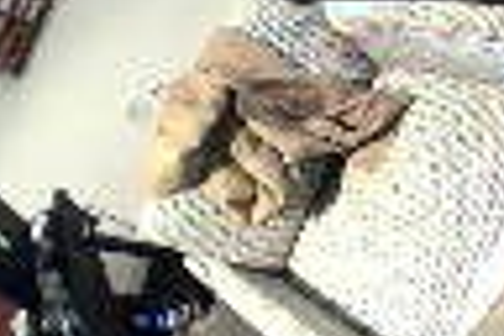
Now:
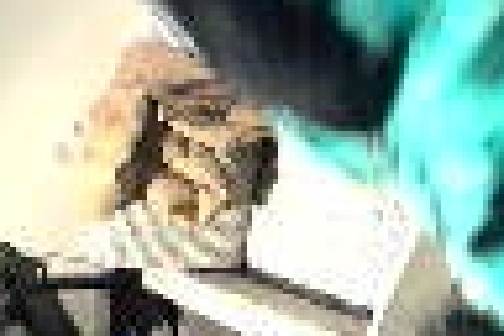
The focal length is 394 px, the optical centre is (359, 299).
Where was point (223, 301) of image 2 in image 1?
[256, 303]
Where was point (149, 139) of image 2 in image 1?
[221, 130]
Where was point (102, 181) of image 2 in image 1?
[166, 158]
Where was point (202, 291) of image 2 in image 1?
[238, 287]
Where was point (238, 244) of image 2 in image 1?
[284, 250]
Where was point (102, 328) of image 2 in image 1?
[135, 287]
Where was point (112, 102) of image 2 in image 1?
[193, 86]
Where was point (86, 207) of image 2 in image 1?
[145, 179]
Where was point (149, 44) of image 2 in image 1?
[241, 34]
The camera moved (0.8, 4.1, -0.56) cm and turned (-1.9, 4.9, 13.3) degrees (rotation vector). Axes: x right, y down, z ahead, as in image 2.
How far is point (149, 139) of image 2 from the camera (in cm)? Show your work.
In image 1: (221, 130)
Lens distortion: too large to triangulate
Depth ≈ 70.7 cm
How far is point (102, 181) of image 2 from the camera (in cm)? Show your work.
In image 1: (166, 158)
Lens distortion: too large to triangulate
Depth ≈ 67.0 cm
